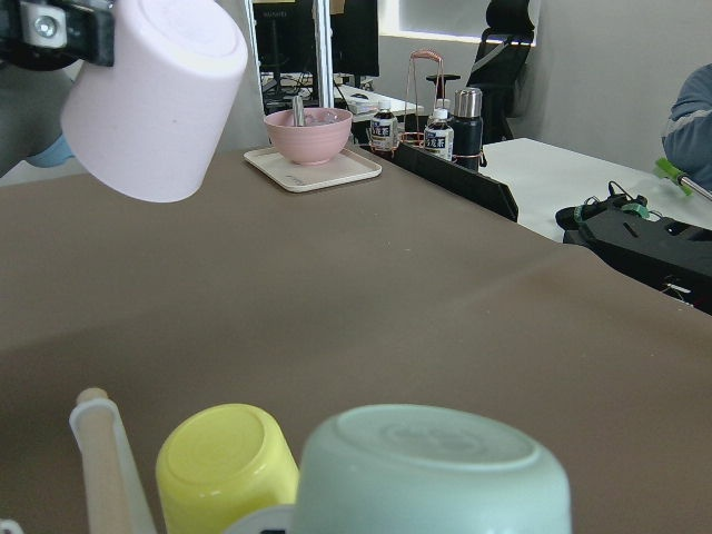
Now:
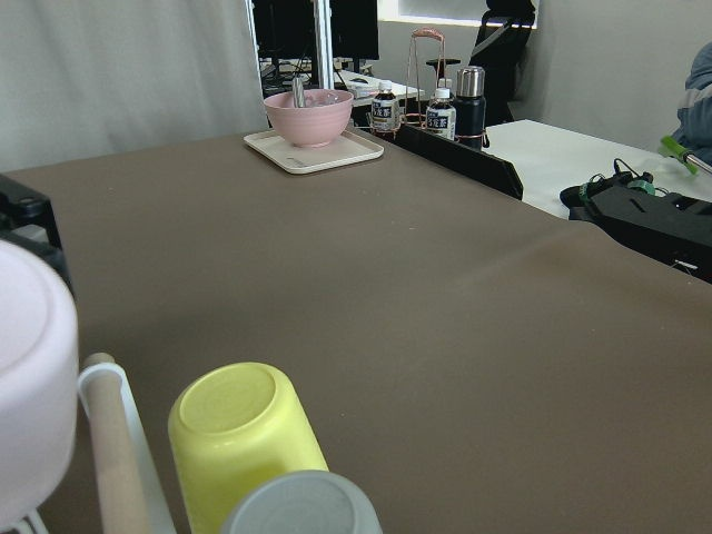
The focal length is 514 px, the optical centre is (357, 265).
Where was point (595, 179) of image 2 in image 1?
[590, 202]
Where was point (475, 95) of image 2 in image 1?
[472, 115]
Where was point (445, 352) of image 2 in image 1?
[437, 377]
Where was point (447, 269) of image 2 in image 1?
[441, 292]
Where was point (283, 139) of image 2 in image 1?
[282, 156]
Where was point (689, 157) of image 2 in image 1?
[683, 179]
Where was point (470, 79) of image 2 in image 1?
[467, 100]
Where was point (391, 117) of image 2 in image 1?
[389, 136]
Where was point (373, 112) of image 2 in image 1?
[372, 131]
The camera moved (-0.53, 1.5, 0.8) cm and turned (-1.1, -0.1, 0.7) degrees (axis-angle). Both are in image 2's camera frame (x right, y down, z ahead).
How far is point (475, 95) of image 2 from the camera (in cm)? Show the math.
Match in image 1: (472, 115)
Lens distortion: small
Without the rotation = (472, 115) rotated by (1.1, 0.1, -0.7) degrees = (472, 103)
Disparity in y = 103 - 95 = 8 px, too small to triangulate
Depth by eye ~ 110.4 cm
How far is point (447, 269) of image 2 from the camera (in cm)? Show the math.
Match in image 1: (441, 292)
Lens distortion: small
Without the rotation = (441, 292) rotated by (1.1, 0.1, -0.7) degrees = (442, 281)
Disparity in y = 281 - 269 = 12 px
Pixels from centre = 281 - 265 = 16 px
Depth = (focal length * move down - pixels from centre * move ahead) / disparity = (514 * 1.5 - 16 * 0.8) / 12 = (771 - 12.8) / 12 = 758.2 / 12 = 63.2 cm
